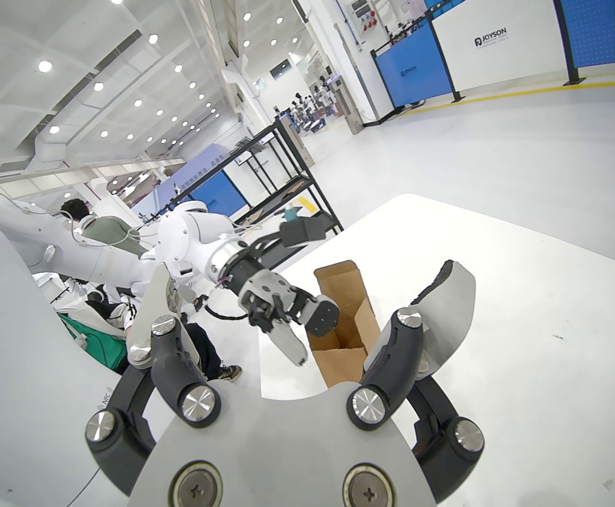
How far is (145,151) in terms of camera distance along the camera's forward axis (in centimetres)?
558.2

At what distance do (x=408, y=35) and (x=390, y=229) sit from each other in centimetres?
409.0

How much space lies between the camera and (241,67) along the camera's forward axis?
5.066 metres

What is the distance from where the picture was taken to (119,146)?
5.169 meters

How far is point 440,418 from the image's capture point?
69 mm

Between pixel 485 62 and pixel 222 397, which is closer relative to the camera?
pixel 222 397

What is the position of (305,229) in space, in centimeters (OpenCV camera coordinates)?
(2.0, -2.9, 27.0)

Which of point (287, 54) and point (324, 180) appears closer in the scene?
point (324, 180)

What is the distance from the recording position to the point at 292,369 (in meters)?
0.476

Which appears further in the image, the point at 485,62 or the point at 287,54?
the point at 287,54

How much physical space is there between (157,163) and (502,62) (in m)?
6.294

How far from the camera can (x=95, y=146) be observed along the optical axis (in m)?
4.629

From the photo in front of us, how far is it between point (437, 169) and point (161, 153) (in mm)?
6082

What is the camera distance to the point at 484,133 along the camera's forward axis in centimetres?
197.9

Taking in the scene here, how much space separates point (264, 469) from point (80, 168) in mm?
6293

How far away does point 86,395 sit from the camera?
12.44 inches

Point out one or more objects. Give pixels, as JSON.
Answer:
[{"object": "carton", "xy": [346, 296]}, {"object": "black shelf rack", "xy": [288, 164]}]

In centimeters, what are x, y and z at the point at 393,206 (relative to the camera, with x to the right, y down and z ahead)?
(33.2, -14.9, 70.1)
